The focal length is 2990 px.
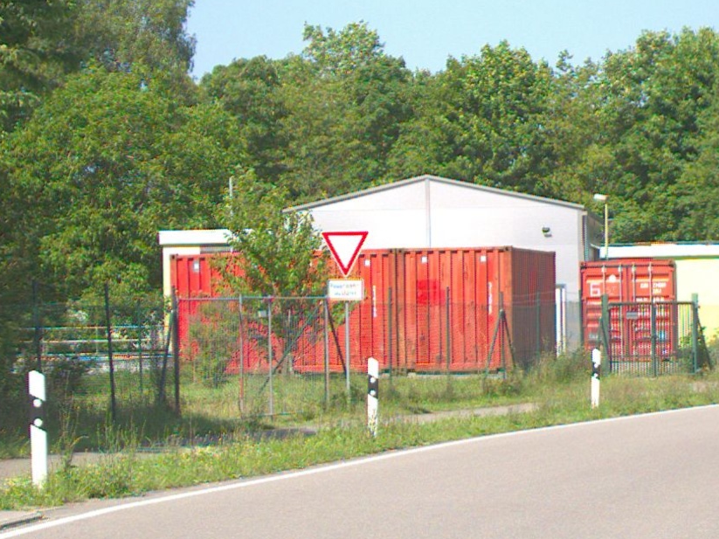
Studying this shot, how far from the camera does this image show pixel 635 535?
867 inches

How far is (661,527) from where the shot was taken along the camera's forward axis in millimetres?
22786

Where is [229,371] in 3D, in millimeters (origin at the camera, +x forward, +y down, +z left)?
(51590, 1748, 2247)

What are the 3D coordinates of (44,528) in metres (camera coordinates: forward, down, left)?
(21.05, 1.81, 2.21)

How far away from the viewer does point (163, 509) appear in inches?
940

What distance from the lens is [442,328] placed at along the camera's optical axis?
6254cm

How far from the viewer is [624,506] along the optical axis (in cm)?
2563

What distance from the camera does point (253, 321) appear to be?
5182 cm

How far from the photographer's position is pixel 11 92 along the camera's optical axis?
1271 inches

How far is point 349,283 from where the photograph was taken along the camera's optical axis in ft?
188

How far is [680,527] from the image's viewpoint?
22948 mm
